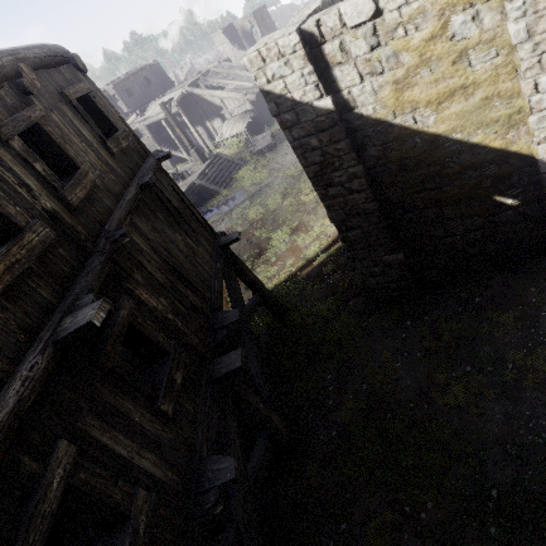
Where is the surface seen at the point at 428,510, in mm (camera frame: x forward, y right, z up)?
(6744, 2572, -3807)

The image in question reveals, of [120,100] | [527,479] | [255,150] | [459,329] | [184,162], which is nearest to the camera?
[527,479]

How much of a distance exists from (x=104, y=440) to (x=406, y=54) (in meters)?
7.59

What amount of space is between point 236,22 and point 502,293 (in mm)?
57530

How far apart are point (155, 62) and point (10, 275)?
49738 mm

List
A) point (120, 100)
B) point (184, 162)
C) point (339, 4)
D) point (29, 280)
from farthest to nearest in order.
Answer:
point (120, 100), point (184, 162), point (339, 4), point (29, 280)

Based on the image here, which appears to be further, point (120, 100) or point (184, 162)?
point (120, 100)

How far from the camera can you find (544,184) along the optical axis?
7.43m

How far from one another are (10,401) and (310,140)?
267 inches

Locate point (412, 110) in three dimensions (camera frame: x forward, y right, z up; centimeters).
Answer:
(758, 285, 331)

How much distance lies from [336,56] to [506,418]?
24.3 feet

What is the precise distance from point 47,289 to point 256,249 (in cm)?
1471

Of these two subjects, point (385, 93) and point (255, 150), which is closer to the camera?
point (385, 93)

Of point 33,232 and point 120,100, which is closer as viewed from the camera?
point 33,232

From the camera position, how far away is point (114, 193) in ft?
25.5

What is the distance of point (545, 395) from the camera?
681cm

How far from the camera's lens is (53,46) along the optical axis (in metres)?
8.32

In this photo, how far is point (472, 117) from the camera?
7.24m

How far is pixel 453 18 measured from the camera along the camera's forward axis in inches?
246

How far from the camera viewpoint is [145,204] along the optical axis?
858cm

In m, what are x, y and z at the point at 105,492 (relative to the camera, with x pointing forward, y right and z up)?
(4.67, -1.68, -2.22)

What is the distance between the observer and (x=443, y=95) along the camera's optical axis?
7.14 metres

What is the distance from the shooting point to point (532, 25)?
567 centimetres
